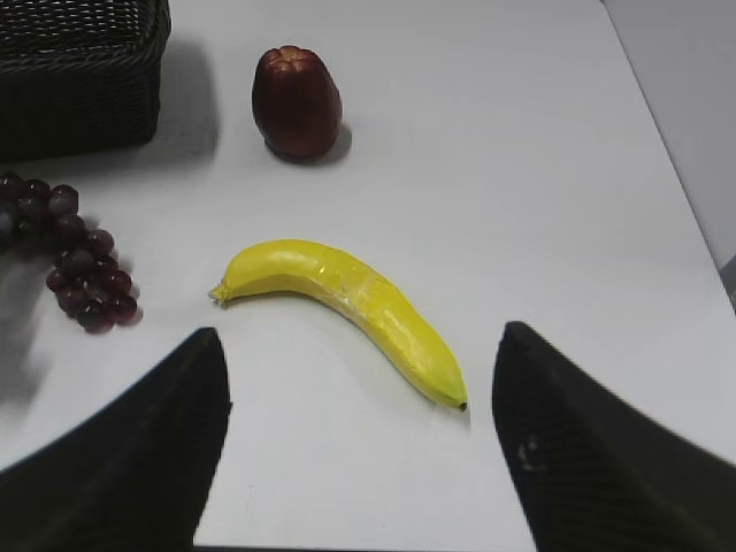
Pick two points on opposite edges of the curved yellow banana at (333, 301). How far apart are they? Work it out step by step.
True size ≈ 15.7 cm
Edges: (234, 256), (454, 356)
Size in pixels = sqrt((454 - 234)^2 + (356 - 256)^2) = 242 px
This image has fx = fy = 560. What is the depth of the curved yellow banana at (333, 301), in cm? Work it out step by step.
Distance = focal length * true size / size in pixels = 560 * 15.7 / 242 = 36.3 cm
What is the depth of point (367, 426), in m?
0.333
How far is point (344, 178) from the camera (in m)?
0.455
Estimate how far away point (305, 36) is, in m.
0.573
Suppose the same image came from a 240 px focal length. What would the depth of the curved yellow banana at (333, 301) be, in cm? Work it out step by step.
Distance = focal length * true size / size in pixels = 240 * 15.7 / 242 = 15.6 cm
